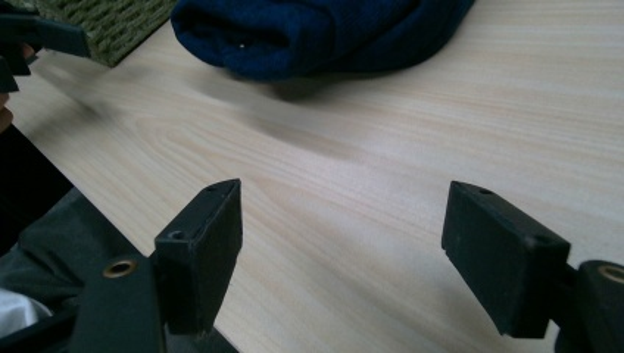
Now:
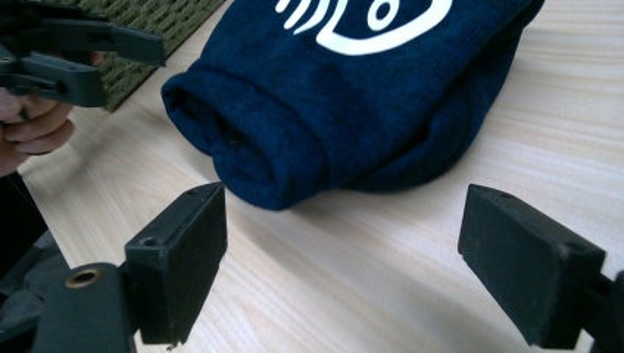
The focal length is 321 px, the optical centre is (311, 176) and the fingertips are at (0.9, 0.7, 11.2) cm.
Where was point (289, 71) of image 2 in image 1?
out of view
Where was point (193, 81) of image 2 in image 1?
out of view
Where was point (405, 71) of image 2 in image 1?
out of view
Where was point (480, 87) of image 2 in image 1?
out of view
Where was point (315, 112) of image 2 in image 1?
out of view
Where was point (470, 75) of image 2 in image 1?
out of view
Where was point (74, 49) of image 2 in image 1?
out of view
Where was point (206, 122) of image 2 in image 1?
[214, 38]
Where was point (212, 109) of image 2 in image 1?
[222, 20]
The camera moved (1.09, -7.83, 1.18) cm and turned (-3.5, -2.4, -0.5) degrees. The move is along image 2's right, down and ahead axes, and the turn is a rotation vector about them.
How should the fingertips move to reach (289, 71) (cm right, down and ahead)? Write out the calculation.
Same point in image 1: out of view, so can't triangulate
Depth by eye ≈ 17.7 cm
Right of the camera = (x − centre x) × depth ÷ focal length = (289 − 311) × 17.7 ÷ 321 = -1.2 cm
Down from the camera = (y − centre y) × depth ÷ focal length = (71 − 176) × 17.7 ÷ 321 = -5.8 cm
Offset = (right, down, depth) − fingertips = (-1.2, -5.8, 17.7) − (0.9, 0.7, 11.2) = (-2.1, -6.5, 6.5) cm
Would the fingertips close on that exact spot? no
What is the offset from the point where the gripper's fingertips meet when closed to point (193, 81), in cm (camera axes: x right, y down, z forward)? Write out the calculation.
Same point in image 1: out of view, so can't triangulate
Depth by eye ≈ 20.5 cm
Right of the camera = (x − centre x) × depth ÷ focal length = (193 − 311) × 20.5 ÷ 321 = -7.5 cm
Down from the camera = (y − centre y) × depth ÷ focal length = (81 − 176) × 20.5 ÷ 321 = -6.1 cm
Offset = (right, down, depth) − fingertips = (-7.5, -6.1, 20.5) − (0.9, 0.7, 11.2) = (-8.4, -6.8, 9.3) cm
Would the fingertips close on that exact spot? no
